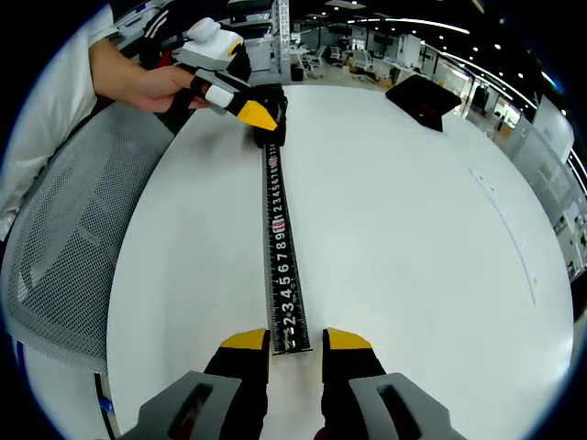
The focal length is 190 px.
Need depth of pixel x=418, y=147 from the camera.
26.1 centimetres

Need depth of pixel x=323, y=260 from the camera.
15.8 centimetres

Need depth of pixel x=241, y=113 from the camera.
18.9 centimetres

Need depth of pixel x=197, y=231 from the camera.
17.3 centimetres

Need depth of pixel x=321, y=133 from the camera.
28.1 centimetres

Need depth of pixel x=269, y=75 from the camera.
85.1 centimetres

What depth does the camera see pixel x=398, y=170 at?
22.1 centimetres

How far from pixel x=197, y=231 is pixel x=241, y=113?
14.3 centimetres

